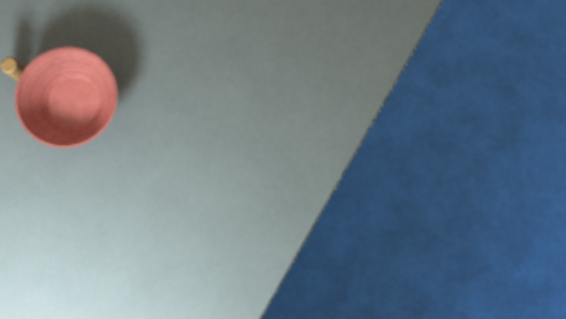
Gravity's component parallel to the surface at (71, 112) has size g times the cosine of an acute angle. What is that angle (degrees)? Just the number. 90
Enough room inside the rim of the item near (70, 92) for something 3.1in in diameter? Yes.
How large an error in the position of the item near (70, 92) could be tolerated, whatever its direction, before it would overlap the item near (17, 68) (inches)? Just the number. 0.4
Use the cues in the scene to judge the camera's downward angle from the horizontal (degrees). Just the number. 82
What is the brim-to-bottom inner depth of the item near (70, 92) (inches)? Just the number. 1.4
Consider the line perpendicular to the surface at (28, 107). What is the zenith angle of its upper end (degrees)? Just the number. 53
